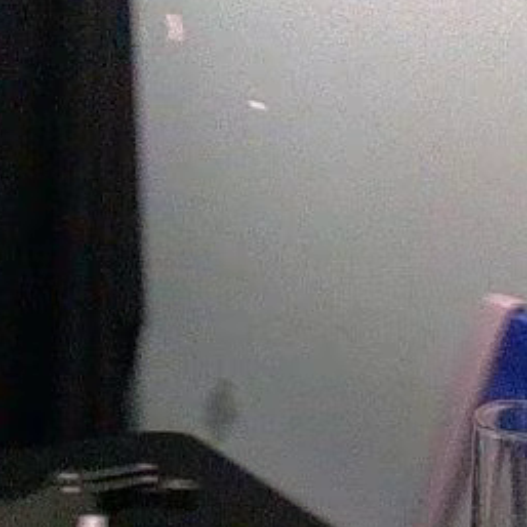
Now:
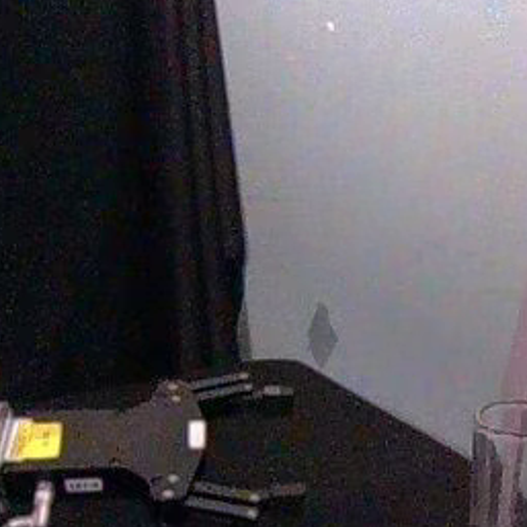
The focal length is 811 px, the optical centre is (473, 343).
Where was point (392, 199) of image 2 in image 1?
[307, 283]
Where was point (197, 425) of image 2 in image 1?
[93, 520]
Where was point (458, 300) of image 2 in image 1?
[368, 388]
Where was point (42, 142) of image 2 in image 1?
out of view
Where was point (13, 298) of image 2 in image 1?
out of view
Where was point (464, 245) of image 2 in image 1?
[379, 335]
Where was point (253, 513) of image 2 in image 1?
out of view
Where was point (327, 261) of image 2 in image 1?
[233, 336]
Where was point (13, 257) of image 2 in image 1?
out of view
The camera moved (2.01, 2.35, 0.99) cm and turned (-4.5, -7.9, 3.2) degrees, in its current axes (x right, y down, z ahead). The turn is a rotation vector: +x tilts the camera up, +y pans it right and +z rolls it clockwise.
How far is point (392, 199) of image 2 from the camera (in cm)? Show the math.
Match in image 1: (307, 283)
Lens distortion: small
Corrected for the turn = (307, 283) rotated by (4.5, 7.9, -3.2) degrees = (415, 226)
Parallax in y = 226 - 199 = 27 px
Pixels from centre = 226 - 343 = -117 px
Depth = (focal length * move down - pixels from centre * move ahead) / parallax = (811 * 2.35 - (-117) * 0.99) / 27 = (1905.85 - (-115.83)) / 27 = 2021.68 / 27 = 74.9 cm
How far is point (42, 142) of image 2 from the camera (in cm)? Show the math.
Match in image 1: out of view, so can't triangulate
Depth: about 89.4 cm
